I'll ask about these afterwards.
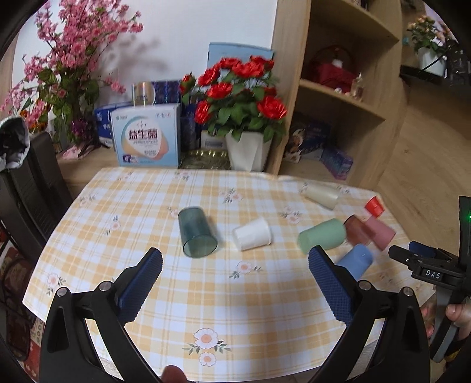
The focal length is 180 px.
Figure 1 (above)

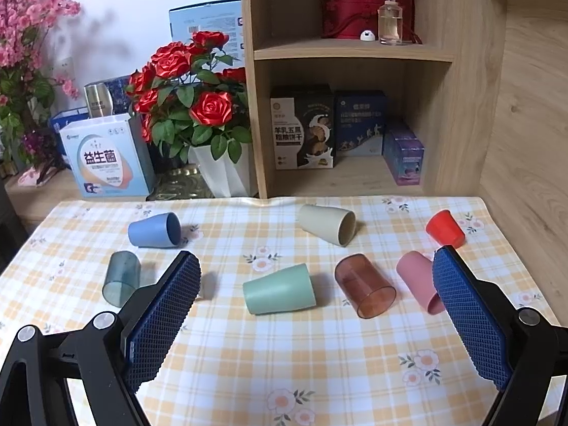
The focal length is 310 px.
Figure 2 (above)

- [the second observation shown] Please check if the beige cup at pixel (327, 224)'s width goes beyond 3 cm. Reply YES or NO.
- YES
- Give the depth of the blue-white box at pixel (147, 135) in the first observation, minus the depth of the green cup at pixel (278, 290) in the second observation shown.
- 14.6 cm
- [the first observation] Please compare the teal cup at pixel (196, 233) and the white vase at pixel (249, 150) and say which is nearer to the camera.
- The teal cup
